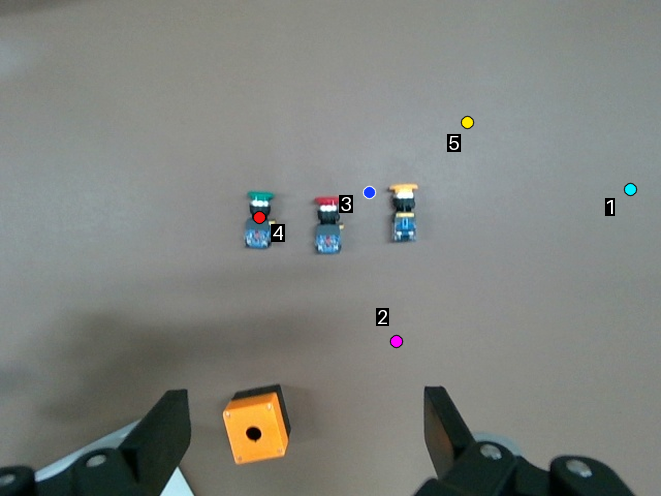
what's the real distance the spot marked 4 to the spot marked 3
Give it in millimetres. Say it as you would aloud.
One hundred fifty-nine millimetres.
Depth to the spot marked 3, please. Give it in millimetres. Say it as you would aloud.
Five hundred seventy-one millimetres.
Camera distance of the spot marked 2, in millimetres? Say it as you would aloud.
Five hundred eighty-eight millimetres.
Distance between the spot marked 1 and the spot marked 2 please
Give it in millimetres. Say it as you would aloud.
Three hundred ninety-two millimetres.
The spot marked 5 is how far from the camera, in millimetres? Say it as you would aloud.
Five hundred fifty-five millimetres.
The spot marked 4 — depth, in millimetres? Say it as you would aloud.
Five hundred sixty-three millimetres.
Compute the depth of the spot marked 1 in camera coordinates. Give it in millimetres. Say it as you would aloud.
Five hundred fifty-three millimetres.
